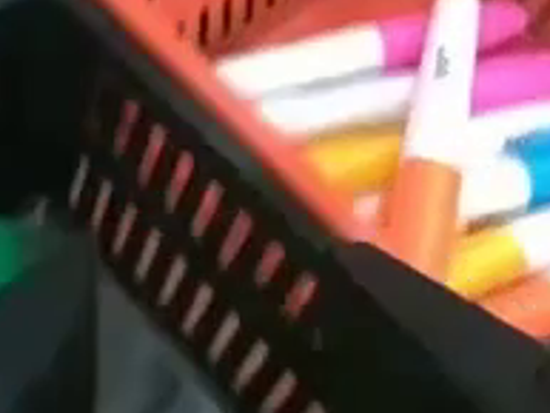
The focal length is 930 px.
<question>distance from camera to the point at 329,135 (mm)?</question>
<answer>About 198 millimeters.</answer>
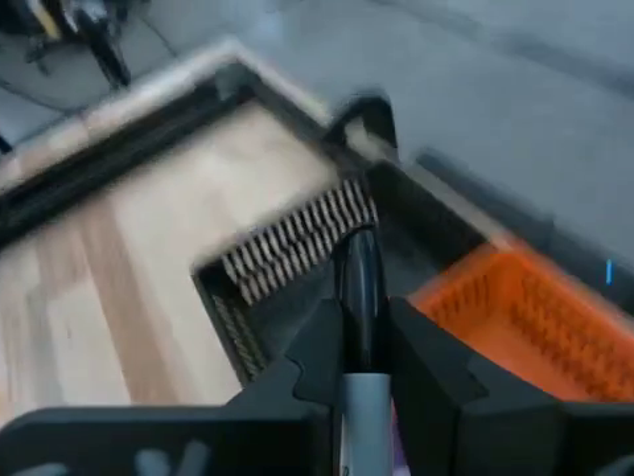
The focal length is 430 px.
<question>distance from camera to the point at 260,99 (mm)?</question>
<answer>About 465 millimeters.</answer>
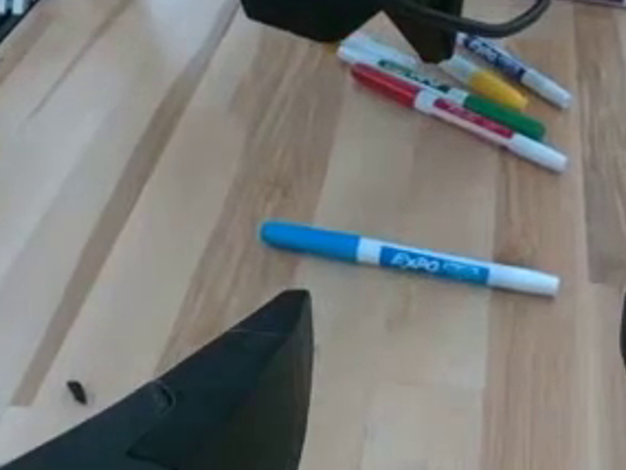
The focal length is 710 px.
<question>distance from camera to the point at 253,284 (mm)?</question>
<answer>About 327 millimeters.</answer>
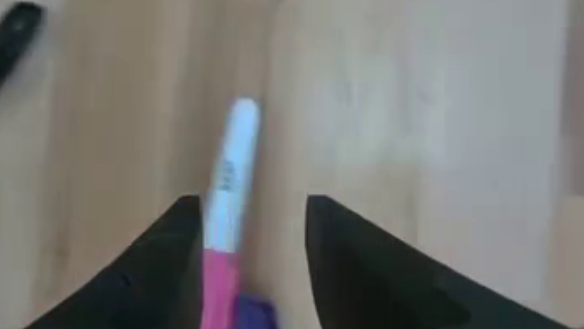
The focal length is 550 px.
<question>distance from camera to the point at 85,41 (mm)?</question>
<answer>About 186 millimeters.</answer>
